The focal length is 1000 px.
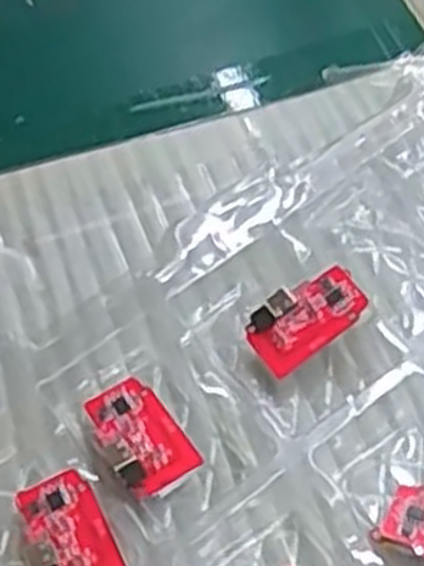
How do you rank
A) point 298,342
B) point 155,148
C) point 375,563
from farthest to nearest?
point 155,148 > point 298,342 > point 375,563

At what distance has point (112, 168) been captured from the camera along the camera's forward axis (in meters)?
0.355

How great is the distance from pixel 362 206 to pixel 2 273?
11.9 cm

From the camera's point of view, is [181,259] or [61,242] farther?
[61,242]

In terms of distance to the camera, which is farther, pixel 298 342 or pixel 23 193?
pixel 23 193

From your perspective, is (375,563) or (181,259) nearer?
(375,563)

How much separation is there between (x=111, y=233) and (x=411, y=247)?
0.330 feet

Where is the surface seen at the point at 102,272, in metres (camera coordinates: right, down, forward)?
(-0.035, -0.003, 0.329)

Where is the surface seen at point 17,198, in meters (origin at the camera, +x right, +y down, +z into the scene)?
(-0.066, -0.029, 0.353)

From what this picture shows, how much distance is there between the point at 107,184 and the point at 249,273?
0.069 meters

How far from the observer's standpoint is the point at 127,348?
29.9 cm

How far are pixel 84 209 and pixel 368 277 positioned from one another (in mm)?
103

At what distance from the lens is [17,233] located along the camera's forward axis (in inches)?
13.47

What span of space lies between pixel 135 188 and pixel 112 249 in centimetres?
2.5

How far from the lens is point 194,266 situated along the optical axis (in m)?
0.300

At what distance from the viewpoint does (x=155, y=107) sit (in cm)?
37.4

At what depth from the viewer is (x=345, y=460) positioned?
276 millimetres

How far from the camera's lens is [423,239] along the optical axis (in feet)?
1.021

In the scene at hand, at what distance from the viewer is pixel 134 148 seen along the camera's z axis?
0.362 metres

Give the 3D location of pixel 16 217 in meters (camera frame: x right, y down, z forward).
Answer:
(-0.066, -0.022, 0.347)

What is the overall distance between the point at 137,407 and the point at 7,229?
93 millimetres

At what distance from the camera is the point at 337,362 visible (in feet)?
0.955

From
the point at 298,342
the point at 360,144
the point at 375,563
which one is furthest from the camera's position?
the point at 360,144
